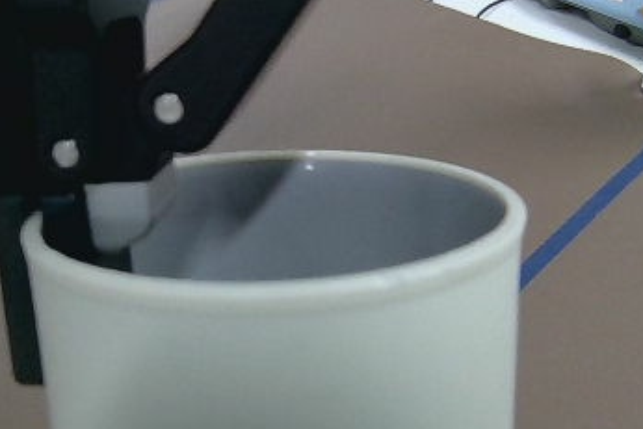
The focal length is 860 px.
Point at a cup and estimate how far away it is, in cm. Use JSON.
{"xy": [283, 394], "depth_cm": 13.2}
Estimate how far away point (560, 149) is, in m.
0.544
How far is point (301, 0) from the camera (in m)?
0.139
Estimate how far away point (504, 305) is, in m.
0.144
